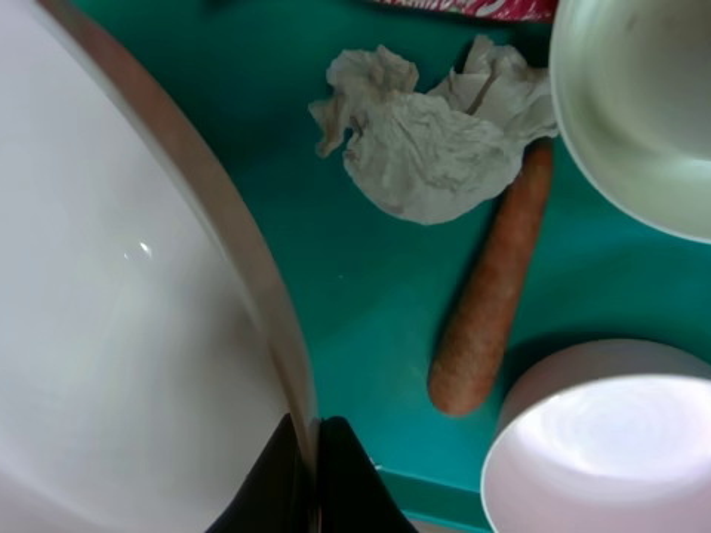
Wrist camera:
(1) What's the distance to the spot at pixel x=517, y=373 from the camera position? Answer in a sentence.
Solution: The distance between the camera and the spot at pixel x=517, y=373 comes out to 23.8 centimetres.
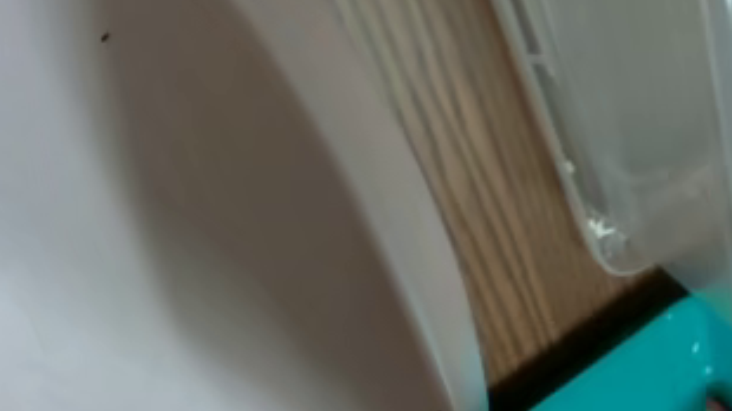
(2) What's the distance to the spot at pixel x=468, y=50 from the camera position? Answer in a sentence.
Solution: The distance between the camera and the spot at pixel x=468, y=50 comes out to 25.4 centimetres.
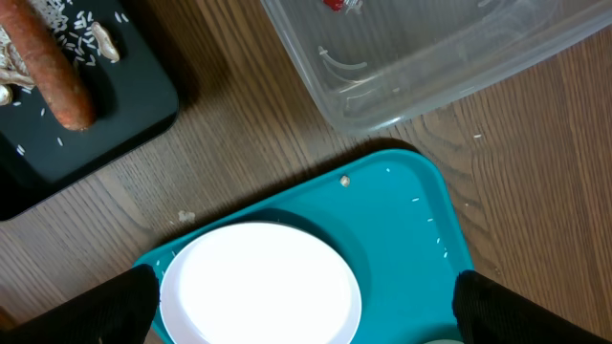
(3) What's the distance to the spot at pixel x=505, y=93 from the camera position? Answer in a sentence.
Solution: The distance between the camera and the spot at pixel x=505, y=93 comes out to 25.4 centimetres.
